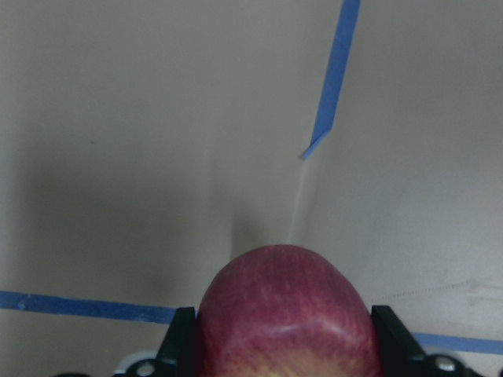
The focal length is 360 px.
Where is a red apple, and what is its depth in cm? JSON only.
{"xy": [281, 314], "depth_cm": 12.5}
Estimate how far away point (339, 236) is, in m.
0.208
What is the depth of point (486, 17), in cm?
19.7
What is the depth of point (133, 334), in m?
0.201
